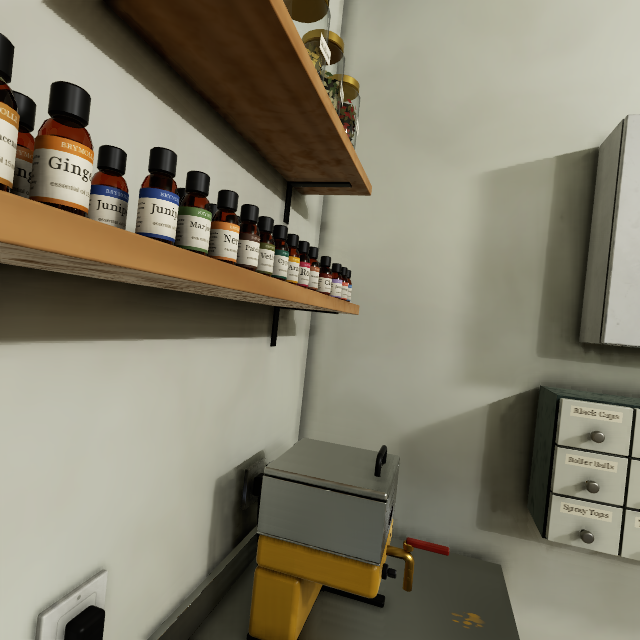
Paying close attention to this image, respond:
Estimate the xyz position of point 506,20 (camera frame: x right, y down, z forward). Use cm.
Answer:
(46.5, -74.6, 103.6)

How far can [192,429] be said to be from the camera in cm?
64.2

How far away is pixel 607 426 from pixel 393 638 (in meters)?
0.55

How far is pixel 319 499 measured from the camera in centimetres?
64.2

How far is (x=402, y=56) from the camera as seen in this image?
3.629 ft

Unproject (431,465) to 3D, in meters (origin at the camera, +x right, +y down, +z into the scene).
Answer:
(0.283, 0.370, 1.056)

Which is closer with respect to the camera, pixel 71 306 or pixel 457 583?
pixel 71 306

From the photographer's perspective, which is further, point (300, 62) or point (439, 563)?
point (439, 563)

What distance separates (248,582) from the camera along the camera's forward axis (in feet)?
2.68

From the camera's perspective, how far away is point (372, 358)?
1.11 m

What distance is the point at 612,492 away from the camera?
0.79 metres

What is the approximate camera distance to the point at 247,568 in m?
0.86

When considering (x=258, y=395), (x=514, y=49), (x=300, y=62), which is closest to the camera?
(x=300, y=62)

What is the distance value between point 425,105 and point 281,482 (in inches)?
38.65

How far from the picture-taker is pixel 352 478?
659 millimetres

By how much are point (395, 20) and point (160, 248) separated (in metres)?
1.17

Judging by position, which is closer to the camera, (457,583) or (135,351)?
(135,351)

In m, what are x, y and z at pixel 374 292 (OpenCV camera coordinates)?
(0.145, -0.073, 1.110)

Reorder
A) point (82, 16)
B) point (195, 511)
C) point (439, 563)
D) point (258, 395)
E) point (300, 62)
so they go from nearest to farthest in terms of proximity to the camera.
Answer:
1. point (82, 16)
2. point (300, 62)
3. point (195, 511)
4. point (258, 395)
5. point (439, 563)

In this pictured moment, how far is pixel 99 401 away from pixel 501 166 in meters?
1.01

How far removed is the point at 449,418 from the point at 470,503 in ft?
0.69

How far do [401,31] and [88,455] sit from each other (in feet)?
4.01

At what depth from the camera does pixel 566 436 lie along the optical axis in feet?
2.68
